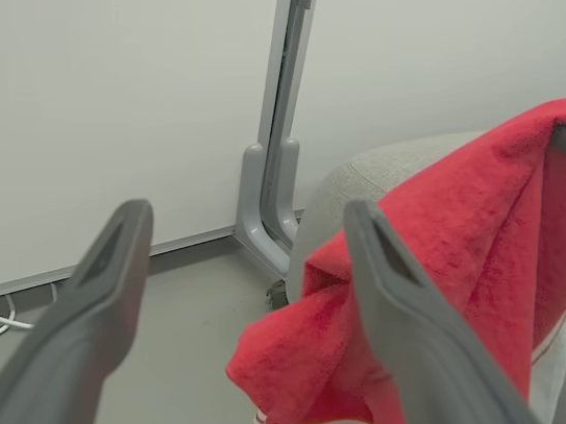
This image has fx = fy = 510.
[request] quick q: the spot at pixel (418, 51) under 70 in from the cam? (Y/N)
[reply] Y
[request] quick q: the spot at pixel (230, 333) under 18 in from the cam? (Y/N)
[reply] N
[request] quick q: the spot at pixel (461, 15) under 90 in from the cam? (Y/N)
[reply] Y
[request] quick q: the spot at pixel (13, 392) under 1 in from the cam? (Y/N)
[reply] N
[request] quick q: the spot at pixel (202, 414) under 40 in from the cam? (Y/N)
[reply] Y
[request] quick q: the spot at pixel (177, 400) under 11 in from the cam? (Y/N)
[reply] N
